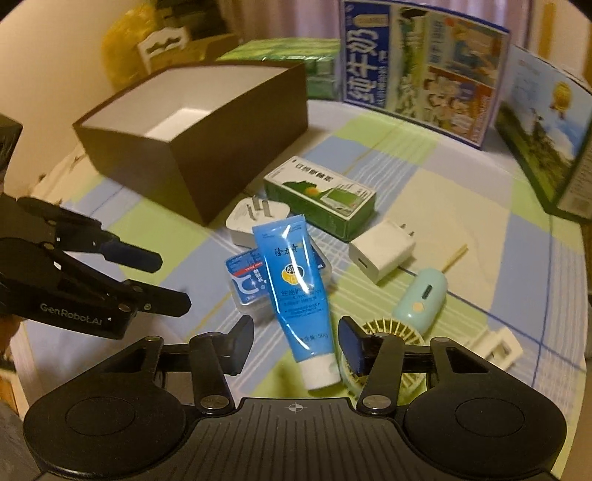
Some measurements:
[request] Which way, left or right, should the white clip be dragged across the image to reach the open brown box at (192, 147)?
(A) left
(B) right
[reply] (A) left
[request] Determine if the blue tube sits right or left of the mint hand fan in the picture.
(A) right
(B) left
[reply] (B) left
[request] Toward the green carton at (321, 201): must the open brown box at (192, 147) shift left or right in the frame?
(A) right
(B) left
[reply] (A) right
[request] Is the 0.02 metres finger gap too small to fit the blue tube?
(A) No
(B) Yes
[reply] (B) Yes
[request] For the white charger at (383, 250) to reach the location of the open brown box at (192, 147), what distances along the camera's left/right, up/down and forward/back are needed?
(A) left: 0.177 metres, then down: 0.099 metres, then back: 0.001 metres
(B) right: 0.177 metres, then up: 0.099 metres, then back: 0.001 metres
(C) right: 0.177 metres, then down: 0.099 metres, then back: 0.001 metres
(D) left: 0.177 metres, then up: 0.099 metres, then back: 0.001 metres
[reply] (D) left: 0.177 metres, then up: 0.099 metres, then back: 0.001 metres
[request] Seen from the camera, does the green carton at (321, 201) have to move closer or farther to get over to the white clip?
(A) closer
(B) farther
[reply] (A) closer
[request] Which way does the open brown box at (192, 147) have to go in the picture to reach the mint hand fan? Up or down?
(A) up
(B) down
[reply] (B) down
